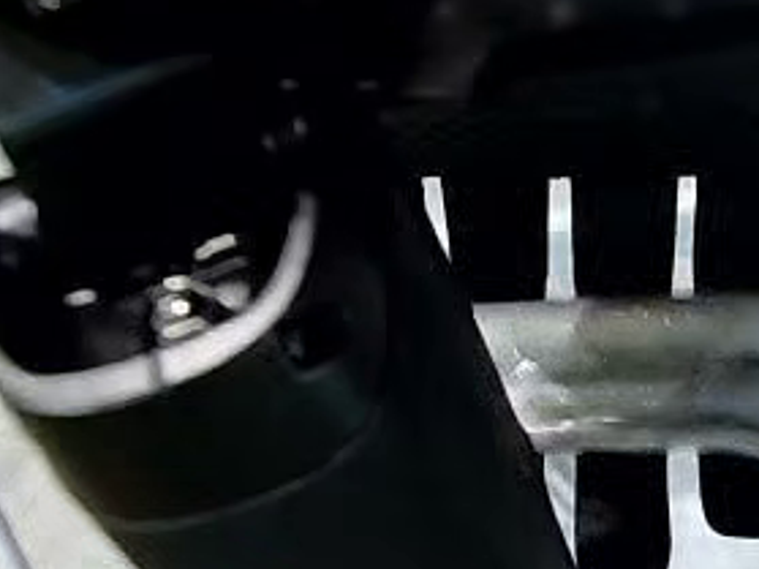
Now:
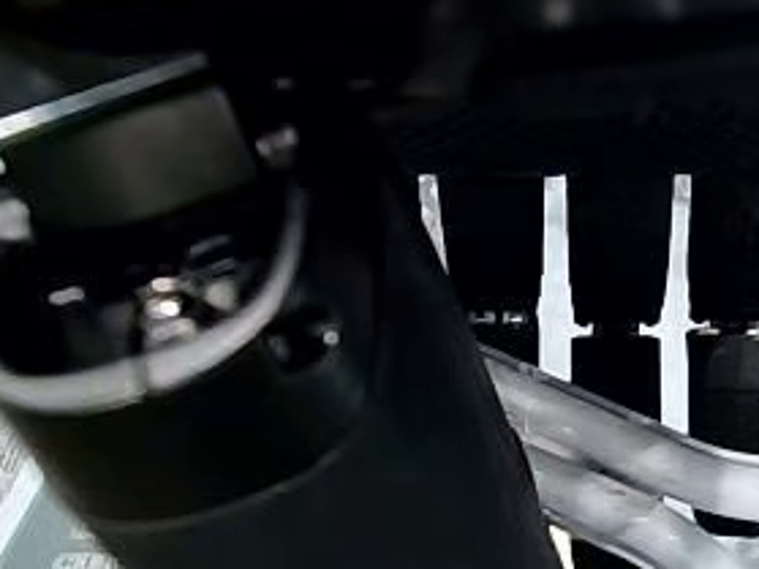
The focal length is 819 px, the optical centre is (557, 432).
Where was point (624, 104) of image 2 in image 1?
on the gripper
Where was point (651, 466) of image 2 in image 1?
moved
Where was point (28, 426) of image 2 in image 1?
on the gripper
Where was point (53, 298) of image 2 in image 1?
on the gripper
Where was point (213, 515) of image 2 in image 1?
on the gripper
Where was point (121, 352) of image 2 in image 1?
on the gripper
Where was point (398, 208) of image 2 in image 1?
on the gripper
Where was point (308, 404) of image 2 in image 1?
on the gripper
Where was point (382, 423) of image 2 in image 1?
on the gripper
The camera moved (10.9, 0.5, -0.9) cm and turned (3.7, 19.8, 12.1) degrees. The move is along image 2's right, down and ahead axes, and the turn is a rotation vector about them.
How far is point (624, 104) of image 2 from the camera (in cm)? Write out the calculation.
Match in image 1: it moves with the camera, so can't triangulate
Estimated depth ≈ 6.3 cm
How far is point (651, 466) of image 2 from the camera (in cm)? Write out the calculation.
Match in image 1: it moved, so can't triangulate
Estimated depth ≈ 11.0 cm
